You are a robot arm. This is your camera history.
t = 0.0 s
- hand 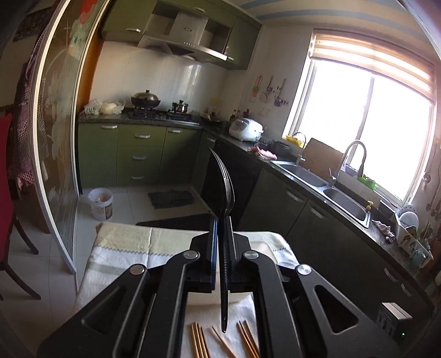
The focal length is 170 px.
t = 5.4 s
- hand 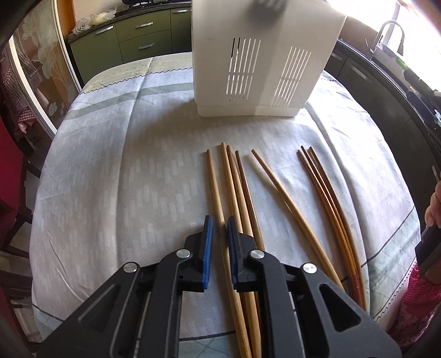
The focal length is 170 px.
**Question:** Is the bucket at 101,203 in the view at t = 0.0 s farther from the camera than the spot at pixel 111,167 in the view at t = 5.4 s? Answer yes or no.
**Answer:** Yes.

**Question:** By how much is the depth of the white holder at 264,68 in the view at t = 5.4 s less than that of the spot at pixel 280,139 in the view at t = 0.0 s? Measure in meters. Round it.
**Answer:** 1.5

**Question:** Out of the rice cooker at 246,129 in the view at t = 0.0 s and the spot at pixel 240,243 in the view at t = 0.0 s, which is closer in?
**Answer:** spot at pixel 240,243 in the view at t = 0.0 s

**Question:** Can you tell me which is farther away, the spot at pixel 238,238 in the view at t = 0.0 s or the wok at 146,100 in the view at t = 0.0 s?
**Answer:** wok at 146,100 in the view at t = 0.0 s

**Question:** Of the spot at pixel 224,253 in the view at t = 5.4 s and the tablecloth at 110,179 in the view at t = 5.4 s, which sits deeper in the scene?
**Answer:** tablecloth at 110,179 in the view at t = 5.4 s

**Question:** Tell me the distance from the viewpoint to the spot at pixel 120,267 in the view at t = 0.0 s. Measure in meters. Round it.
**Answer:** 0.3

